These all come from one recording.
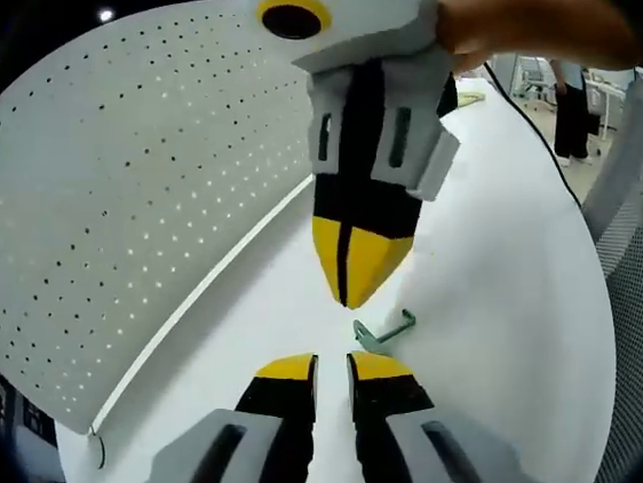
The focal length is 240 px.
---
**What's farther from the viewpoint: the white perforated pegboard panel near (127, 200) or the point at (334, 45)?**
white perforated pegboard panel near (127, 200)

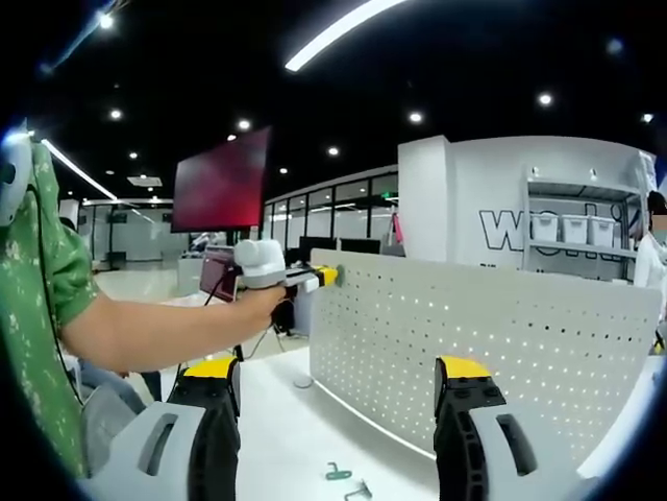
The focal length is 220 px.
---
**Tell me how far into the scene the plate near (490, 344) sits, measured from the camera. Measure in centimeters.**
22.5

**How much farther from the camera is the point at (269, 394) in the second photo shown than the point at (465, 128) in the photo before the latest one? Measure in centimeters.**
6.6

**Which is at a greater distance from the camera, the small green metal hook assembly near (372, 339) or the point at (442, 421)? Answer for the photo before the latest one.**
small green metal hook assembly near (372, 339)

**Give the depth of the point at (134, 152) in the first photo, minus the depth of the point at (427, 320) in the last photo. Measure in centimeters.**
-11.6

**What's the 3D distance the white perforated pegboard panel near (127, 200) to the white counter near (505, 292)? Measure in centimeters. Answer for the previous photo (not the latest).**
35.5

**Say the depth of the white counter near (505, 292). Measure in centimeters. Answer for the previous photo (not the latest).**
14.0

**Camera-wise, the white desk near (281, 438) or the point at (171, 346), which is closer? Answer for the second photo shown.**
point at (171, 346)

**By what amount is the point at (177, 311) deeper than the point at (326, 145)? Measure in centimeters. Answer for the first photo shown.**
13.0

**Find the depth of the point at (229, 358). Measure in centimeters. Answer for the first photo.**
18.5

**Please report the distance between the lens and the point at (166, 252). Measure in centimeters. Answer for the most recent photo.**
445.2

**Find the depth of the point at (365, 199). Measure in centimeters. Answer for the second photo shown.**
424.5

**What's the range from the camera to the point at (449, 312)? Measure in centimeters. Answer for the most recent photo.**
27.7

